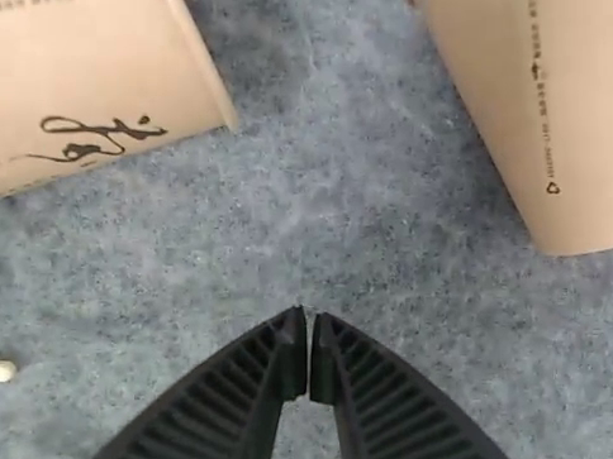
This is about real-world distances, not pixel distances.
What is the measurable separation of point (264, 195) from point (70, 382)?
77mm

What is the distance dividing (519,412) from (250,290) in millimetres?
94

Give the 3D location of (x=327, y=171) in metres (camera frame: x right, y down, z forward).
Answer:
(0.007, -0.018, 0.181)

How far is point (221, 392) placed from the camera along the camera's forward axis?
0.105 metres

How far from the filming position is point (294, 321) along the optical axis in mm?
128

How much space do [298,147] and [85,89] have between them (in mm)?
75

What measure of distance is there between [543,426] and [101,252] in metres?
0.147

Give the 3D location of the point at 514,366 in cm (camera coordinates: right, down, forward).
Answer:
(6.7, 4.4, 18.1)

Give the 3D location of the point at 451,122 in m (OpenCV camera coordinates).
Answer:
(0.047, -0.035, 0.186)

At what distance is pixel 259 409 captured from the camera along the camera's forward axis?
0.102 m

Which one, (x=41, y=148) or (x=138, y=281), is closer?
(x=41, y=148)

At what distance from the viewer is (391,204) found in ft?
0.597

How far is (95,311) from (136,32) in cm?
8.8

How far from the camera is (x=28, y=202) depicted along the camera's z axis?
0.171 meters

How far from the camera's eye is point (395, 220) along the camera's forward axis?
0.181 m

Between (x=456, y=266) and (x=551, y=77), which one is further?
(x=456, y=266)

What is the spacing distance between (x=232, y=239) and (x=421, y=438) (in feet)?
0.324

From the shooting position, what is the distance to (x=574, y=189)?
0.143 meters

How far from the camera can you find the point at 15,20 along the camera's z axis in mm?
110

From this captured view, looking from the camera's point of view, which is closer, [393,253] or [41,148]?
[41,148]

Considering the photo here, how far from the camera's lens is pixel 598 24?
126 mm
